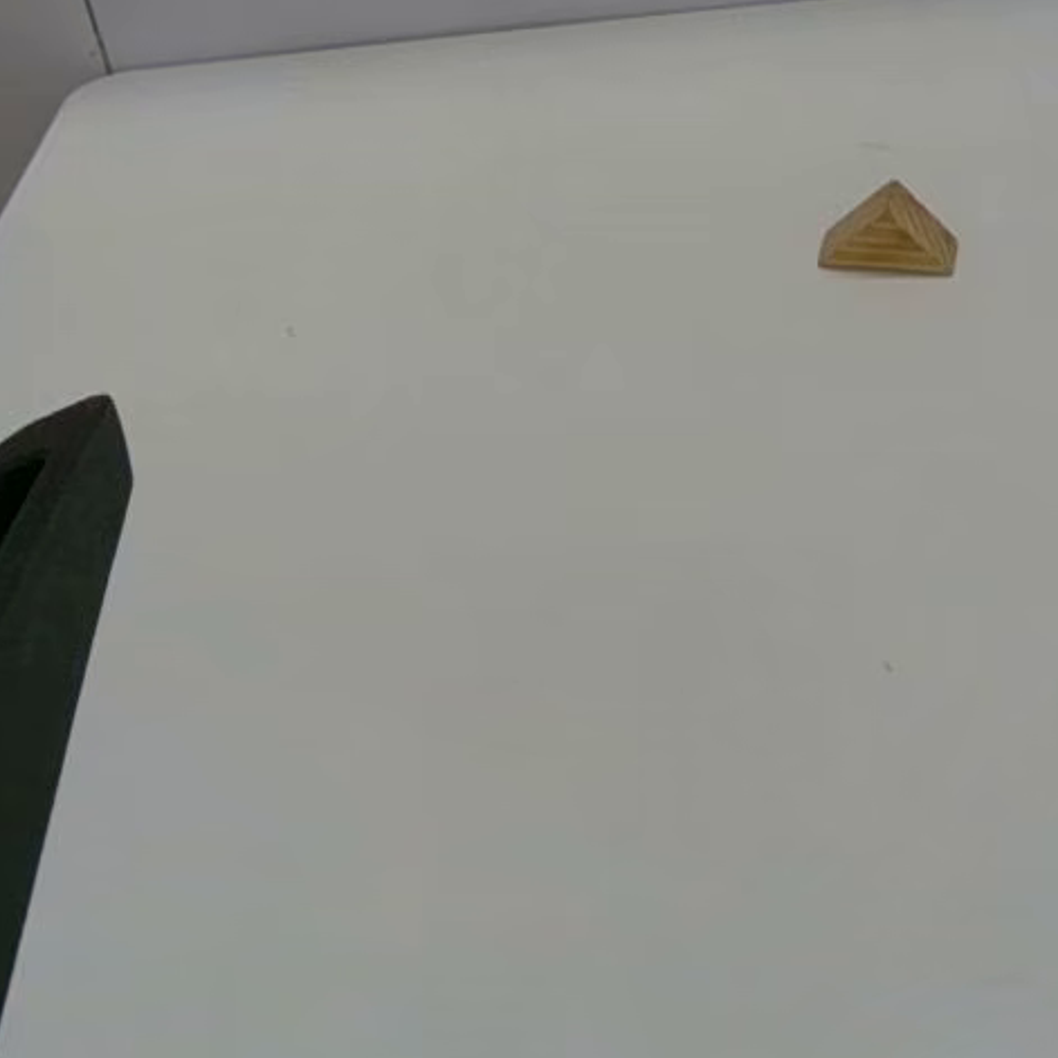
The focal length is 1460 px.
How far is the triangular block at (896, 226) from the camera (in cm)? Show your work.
True size ≈ 4.0 cm
Endpoints: (836, 222), (949, 230)
Size in the image = √((949 − 836)² + (230 − 222)²) = 113 px
Depth = focal length × true size ÷ size in the image = 1460 × 4.0 ÷ 113 = 51.7 cm
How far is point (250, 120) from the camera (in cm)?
66.8
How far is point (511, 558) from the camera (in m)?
0.424
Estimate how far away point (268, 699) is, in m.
0.390
